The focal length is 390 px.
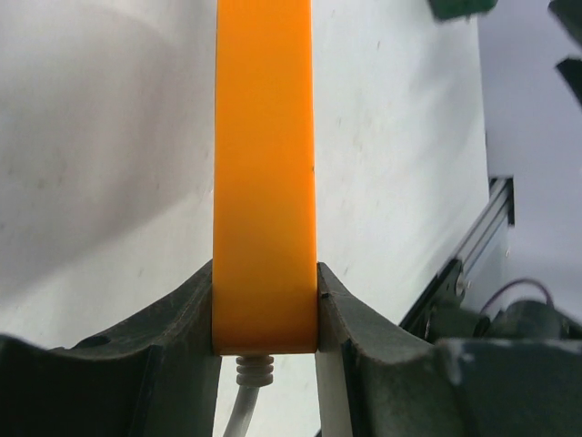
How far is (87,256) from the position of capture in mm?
190

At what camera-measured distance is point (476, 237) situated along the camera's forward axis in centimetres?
57.1

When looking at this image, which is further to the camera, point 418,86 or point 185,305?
point 418,86

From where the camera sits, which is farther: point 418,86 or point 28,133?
point 418,86

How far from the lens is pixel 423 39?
0.394 metres

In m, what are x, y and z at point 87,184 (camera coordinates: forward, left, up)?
(0.186, 0.098, 0.016)

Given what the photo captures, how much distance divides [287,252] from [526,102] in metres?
0.581

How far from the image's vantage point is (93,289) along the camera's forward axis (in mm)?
194

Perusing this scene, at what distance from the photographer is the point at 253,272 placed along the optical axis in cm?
11.4

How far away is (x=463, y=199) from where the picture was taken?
52.2cm

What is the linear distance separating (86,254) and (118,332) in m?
0.129

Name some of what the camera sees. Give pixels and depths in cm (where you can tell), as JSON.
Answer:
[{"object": "ribbed white cable", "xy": [248, 401]}, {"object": "orange socket strip", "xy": [264, 165], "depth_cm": 11.9}]

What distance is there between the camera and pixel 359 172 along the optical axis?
34.5 cm

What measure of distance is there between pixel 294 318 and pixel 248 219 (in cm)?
3.2

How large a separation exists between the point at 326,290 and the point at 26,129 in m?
0.148

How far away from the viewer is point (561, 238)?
0.631m

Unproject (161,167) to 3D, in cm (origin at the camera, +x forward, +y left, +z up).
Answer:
(21.2, 7.0, 2.8)
